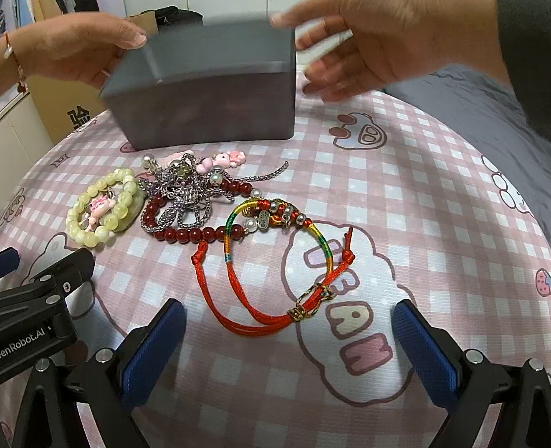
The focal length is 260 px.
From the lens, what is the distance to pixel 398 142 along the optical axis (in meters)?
0.192

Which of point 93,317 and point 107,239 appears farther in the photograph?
point 107,239

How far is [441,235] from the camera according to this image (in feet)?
0.438

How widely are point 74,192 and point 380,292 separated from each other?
0.785 ft

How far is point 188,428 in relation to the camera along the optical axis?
79mm

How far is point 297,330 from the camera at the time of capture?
10.6 centimetres

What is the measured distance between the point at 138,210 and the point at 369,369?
0.519 ft

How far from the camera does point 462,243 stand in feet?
0.423

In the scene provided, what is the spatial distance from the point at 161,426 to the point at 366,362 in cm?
9.5

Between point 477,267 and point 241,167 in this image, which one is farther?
point 241,167

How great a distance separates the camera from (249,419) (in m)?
0.082

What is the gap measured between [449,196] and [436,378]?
5.41 inches

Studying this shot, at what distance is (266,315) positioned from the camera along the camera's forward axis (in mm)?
110

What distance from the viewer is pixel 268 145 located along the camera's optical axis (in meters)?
0.188

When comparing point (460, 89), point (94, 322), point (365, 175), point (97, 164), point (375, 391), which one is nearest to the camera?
point (375, 391)

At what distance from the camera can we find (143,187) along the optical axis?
156 millimetres

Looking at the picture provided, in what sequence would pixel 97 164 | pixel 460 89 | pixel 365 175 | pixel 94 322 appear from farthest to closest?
pixel 460 89 > pixel 97 164 > pixel 365 175 > pixel 94 322

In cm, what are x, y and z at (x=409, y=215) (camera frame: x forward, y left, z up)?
(14.4, -8.2, 0.6)

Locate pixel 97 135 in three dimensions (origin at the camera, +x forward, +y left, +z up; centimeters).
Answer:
(22.7, 20.1, 10.0)

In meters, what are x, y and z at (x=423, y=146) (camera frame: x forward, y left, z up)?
(0.191, -0.128, 0.069)

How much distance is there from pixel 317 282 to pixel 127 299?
99 mm

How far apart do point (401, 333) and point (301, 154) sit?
135 mm

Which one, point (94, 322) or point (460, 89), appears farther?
point (460, 89)
